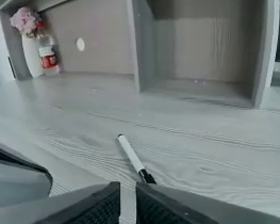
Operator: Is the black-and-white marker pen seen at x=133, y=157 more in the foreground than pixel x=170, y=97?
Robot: Yes.
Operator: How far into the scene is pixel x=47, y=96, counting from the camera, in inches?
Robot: It's 15.6 in away.
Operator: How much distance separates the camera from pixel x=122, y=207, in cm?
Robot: Maybe 14.1 cm.
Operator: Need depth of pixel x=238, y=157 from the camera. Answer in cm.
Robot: It's about 17.8 cm away.
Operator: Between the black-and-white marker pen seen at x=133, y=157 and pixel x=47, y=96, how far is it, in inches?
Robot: Somewhere around 13.3 in.
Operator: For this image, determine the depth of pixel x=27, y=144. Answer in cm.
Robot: Depth: 21.9 cm.
